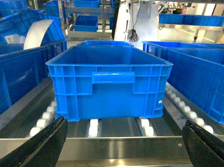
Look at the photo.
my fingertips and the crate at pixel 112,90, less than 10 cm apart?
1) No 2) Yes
1
